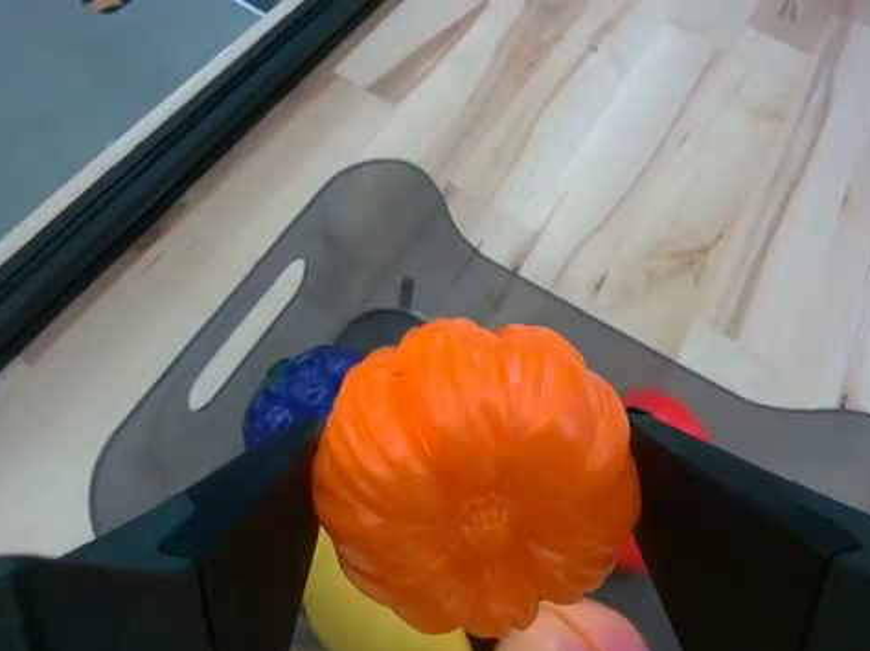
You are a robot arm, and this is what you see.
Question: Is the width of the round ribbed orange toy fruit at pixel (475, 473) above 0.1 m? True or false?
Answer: false

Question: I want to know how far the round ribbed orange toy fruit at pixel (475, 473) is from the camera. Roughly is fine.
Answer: 0.08 m

